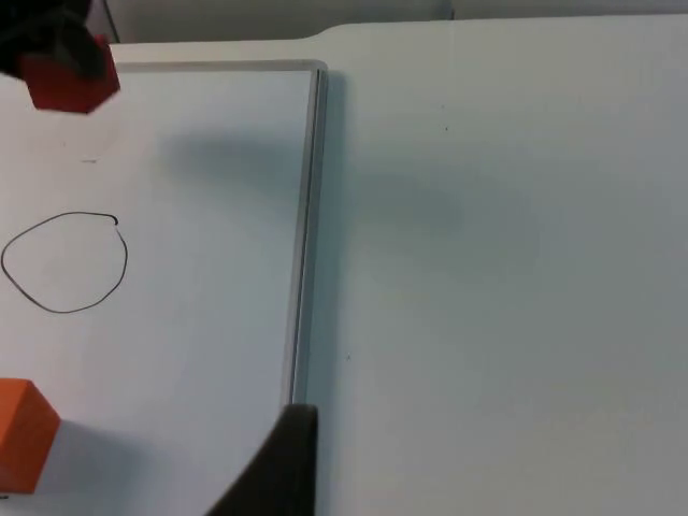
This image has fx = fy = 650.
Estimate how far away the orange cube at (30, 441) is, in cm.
39.6
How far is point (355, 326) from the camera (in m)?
0.458
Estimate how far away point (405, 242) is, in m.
0.507
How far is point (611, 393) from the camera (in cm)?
41.3
